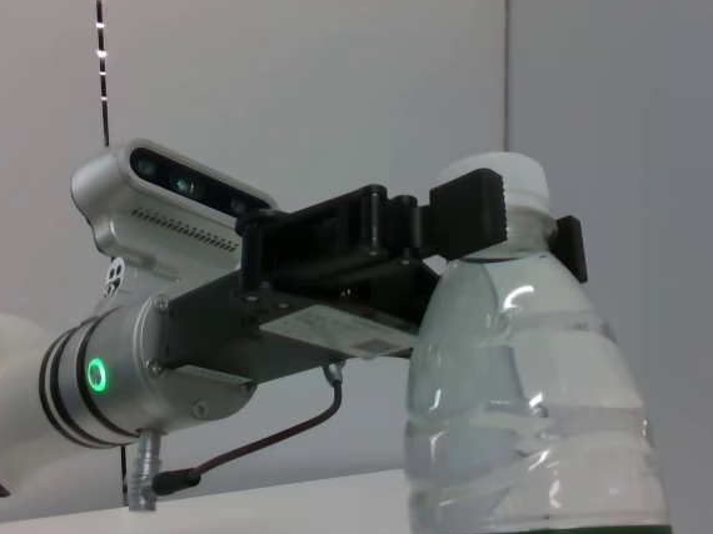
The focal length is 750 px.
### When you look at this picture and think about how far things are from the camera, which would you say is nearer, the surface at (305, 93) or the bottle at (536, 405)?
bottle at (536, 405)

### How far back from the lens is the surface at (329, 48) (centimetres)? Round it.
75

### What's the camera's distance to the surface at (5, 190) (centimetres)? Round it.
68

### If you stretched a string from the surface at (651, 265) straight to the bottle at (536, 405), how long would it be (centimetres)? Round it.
46

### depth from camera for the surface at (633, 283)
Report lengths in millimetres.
617

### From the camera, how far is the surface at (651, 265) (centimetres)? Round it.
60

